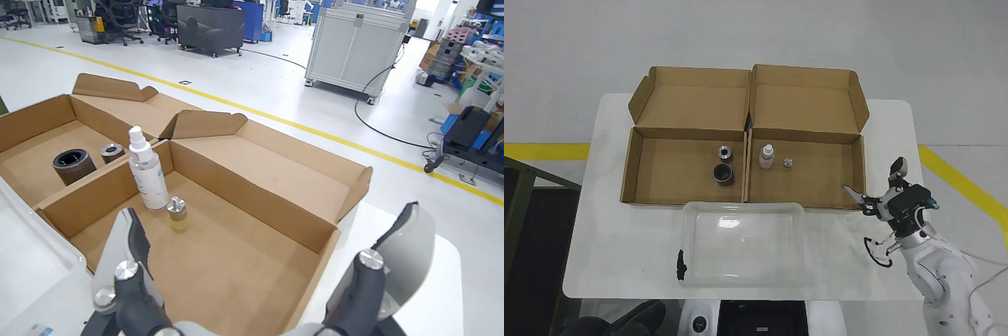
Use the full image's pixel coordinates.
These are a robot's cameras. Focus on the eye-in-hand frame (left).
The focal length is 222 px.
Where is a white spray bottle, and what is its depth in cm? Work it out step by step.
Pixel: (147, 176)
Endpoints: (131, 172), (160, 163)
Span in the image = √((160 - 131)² + (172 - 163)²) = 30 px
True span ≈ 4.1 cm
Distance = focal length · true span / span in the image = 222 · 4.1 / 30 = 30.3 cm
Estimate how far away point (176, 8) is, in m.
3.24
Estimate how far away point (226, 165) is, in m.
0.36
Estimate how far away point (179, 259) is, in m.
0.31
